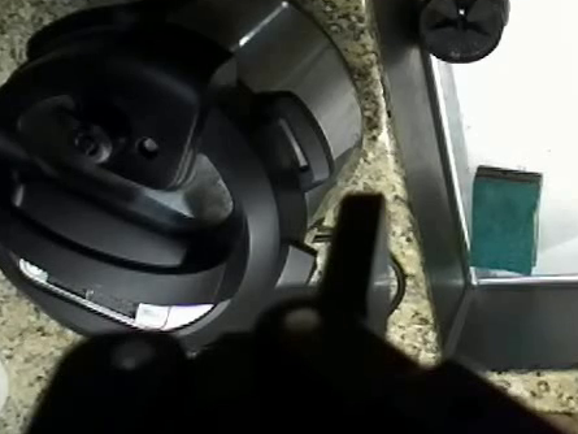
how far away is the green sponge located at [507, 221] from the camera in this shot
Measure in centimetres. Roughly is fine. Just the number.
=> 100
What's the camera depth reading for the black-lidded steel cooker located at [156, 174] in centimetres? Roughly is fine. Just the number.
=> 62
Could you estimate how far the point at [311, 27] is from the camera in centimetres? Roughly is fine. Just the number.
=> 77
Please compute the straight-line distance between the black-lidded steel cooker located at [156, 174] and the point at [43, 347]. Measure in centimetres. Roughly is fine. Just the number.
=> 55
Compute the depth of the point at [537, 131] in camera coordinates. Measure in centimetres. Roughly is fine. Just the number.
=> 96
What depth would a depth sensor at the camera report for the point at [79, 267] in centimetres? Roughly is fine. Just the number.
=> 65
